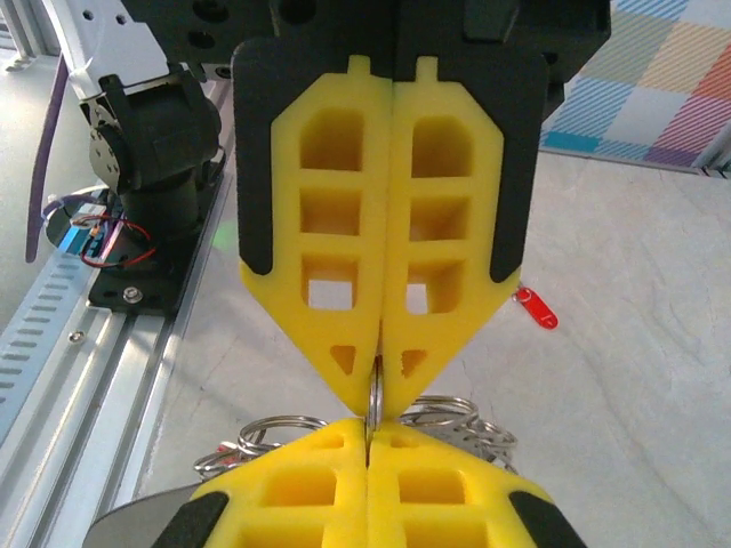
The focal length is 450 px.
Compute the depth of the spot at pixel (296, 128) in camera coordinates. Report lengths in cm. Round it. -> The spot at pixel (296, 128) has a depth from the camera of 7 centimetres.
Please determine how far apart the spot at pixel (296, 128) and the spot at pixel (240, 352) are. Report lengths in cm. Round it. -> The distance from the spot at pixel (296, 128) to the spot at pixel (240, 352) is 30 centimetres.
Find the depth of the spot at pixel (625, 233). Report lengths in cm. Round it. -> Relative to the camera, the spot at pixel (625, 233) sits at a depth of 53 centimetres.
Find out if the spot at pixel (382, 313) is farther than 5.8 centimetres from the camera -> Yes.
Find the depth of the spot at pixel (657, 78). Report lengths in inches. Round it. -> From the viewpoint of this photo, the spot at pixel (657, 78) is 25 inches away.
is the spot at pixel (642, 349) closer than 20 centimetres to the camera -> No.
